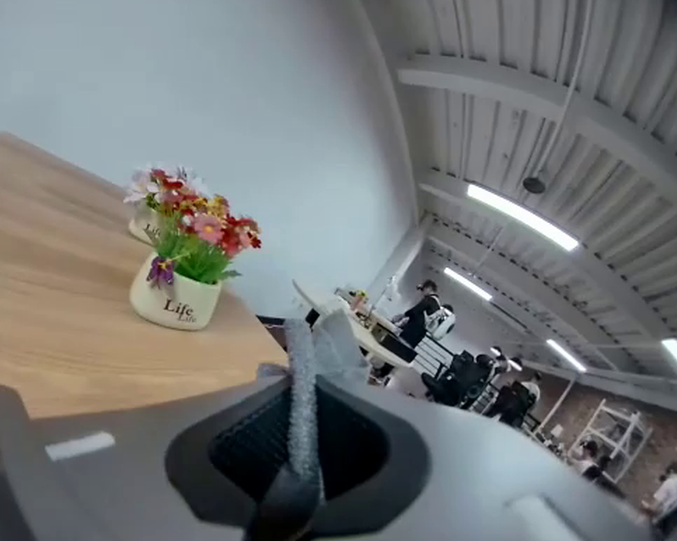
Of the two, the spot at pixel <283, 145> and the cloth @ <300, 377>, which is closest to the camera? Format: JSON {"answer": "cloth @ <300, 377>"}
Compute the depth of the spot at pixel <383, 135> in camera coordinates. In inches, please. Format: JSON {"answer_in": 75.0}
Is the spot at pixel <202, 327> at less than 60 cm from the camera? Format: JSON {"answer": true}
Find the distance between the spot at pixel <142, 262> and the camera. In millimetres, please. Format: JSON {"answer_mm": 295}
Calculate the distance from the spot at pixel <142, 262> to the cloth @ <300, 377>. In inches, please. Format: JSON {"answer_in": 16.1}
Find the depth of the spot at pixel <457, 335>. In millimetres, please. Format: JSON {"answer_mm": 4777}
